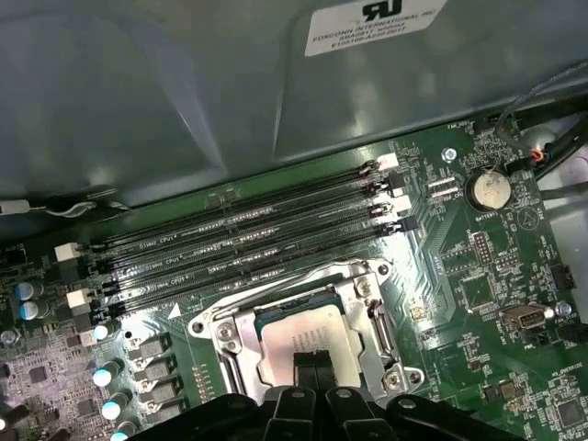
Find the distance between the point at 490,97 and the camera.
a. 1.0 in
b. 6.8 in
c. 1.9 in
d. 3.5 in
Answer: b
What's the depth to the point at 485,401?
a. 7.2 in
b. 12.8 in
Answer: a
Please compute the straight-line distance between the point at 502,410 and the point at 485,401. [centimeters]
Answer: 1.0 cm
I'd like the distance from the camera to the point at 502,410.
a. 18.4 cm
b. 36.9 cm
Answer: a
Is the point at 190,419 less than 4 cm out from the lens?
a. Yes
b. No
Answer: b
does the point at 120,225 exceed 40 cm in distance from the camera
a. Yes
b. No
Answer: b
